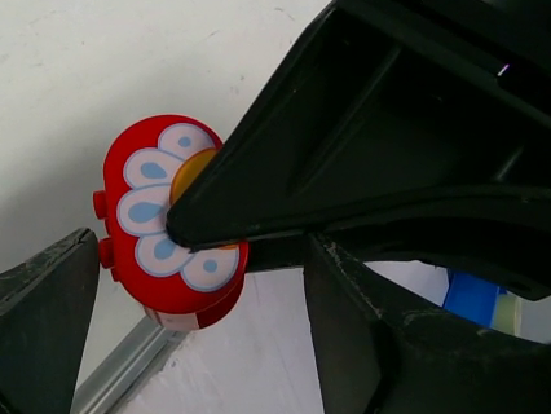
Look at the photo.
[INFO] distance from camera to the spot at pixel (74, 141): 12.8 inches
[INFO] distance from camera to the spot at pixel (300, 132): 5.7 inches
[INFO] distance from camera to the spot at pixel (52, 273): 4.1 inches
[INFO] distance from camera to the spot at pixel (177, 25): 15.8 inches
[INFO] distance from camera to the spot at pixel (190, 246): 5.5 inches
[INFO] distance from camera to the spot at pixel (171, 154): 6.0 inches
[INFO] depth of the spot at pixel (492, 216): 5.4 inches
